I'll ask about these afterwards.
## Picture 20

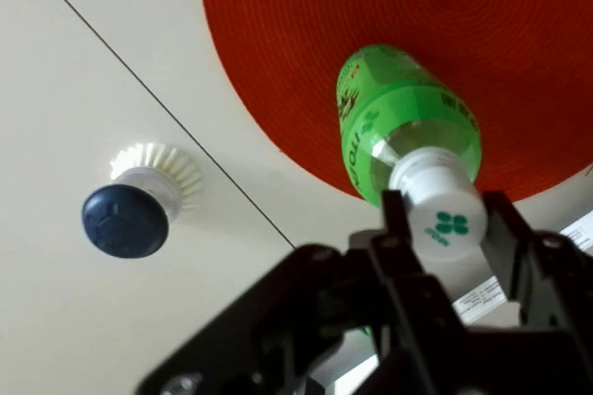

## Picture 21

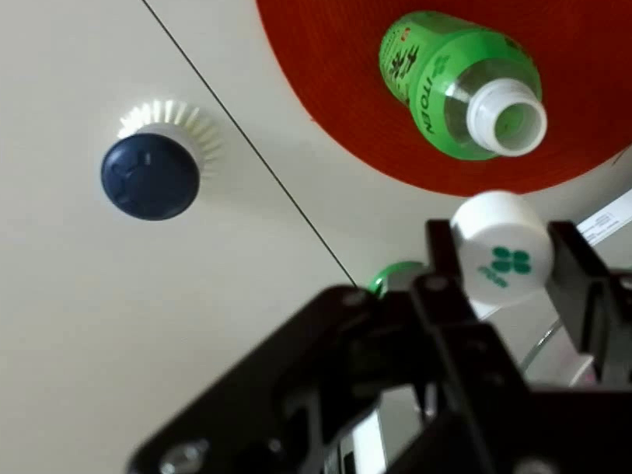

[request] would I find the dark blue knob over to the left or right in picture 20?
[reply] left
